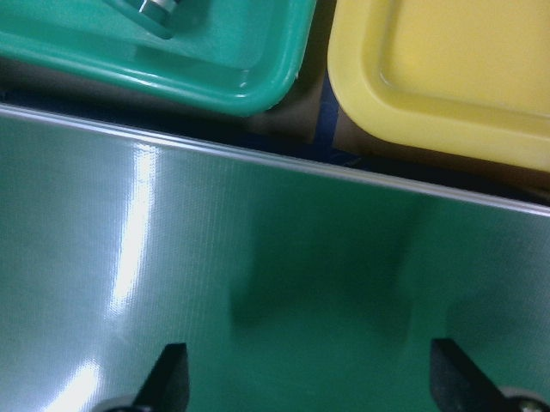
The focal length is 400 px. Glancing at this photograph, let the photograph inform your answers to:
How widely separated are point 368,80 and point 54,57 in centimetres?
14.5

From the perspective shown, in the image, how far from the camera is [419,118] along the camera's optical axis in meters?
0.171

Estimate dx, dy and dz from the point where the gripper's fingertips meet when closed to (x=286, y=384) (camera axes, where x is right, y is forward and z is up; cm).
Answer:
(-0.8, 0.5, -1.6)

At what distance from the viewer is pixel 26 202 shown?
16.1 cm

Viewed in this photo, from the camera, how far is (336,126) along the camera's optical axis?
0.668 feet

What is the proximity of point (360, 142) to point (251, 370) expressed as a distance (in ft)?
0.393

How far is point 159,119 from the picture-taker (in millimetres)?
213

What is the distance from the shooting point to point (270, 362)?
16.3cm

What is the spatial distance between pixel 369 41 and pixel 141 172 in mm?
108

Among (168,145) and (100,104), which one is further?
(100,104)

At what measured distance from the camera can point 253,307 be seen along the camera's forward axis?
15.9 centimetres

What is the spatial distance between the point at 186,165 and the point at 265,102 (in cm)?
5.3

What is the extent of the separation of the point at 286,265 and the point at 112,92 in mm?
137

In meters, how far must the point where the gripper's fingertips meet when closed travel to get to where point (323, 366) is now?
0.010

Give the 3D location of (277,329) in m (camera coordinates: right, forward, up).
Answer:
(0.000, 0.160, -0.049)

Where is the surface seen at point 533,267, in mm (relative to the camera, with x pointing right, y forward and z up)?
(91, 141, -22)

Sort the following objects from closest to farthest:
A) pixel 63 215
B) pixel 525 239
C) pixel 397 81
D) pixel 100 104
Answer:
1. pixel 525 239
2. pixel 63 215
3. pixel 397 81
4. pixel 100 104

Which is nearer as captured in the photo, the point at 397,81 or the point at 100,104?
the point at 397,81

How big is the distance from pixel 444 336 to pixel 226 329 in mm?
85

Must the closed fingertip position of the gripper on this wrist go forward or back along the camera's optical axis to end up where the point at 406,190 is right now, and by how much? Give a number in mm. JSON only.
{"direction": "back", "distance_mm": 20}

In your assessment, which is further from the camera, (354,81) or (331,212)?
(354,81)

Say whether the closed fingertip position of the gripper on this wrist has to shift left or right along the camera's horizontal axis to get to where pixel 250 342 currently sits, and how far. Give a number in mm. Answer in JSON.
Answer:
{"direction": "left", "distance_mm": 22}

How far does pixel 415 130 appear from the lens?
0.172 metres

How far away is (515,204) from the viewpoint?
0.138 meters

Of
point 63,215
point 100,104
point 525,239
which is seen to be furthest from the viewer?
point 100,104

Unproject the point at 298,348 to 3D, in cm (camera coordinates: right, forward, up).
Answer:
(0.9, 16.0, -5.7)

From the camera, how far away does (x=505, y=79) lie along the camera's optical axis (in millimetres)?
188
